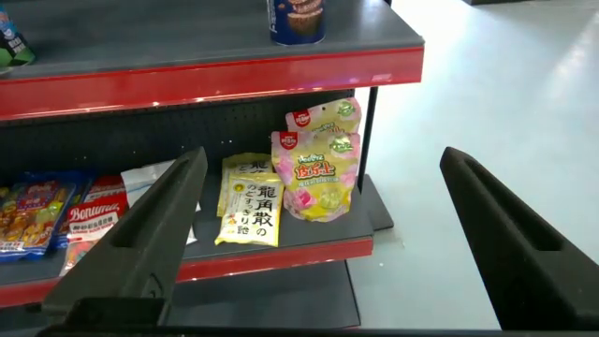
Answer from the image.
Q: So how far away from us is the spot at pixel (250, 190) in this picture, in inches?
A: Roughly 28.6 inches.
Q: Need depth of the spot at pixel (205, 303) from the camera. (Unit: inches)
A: Roughly 38.6 inches.
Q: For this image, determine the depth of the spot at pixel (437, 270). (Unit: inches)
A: Roughly 45.7 inches.
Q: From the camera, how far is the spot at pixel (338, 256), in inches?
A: Roughly 26.6 inches.
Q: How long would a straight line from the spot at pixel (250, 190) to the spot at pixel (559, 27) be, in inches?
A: Roughly 117.5 inches.
